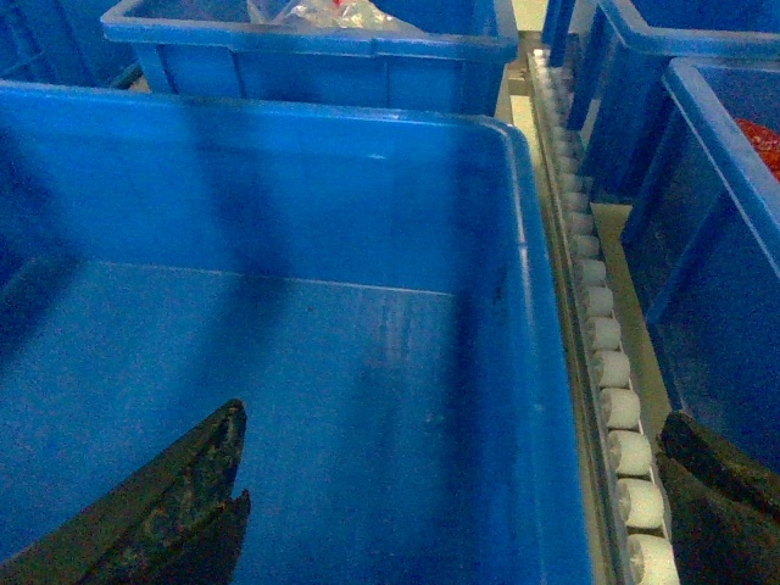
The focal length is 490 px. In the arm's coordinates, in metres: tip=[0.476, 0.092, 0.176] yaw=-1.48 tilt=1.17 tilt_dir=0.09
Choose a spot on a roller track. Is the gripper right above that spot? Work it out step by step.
Roller track: at (603, 367)
Where the gripper would land: (417, 576)
Offset right in the image ~ 0.154 m
Offset up in the image ~ 0.158 m
Image right, in the arm's axes = (cos(yaw), sin(yaw)) = (cos(-1.48), sin(-1.48)) = (0.091, -0.996)
Image up, in the arm's axes = (-sin(yaw), cos(yaw)) = (0.996, 0.091)
Move = offset right * image right + offset up * image up = 0.154 * (0.091, -0.996) + 0.158 * (0.996, 0.091) = (0.171, -0.139) m
Target = tip + move = (0.476, 0.092) + (0.171, -0.139) = (0.647, -0.047) m
Distance to move = sqrt(0.171**2 + (-0.139)**2) = 0.220 m
Lined up (within 0.02 m)? 0.220 >= 0.02, so no
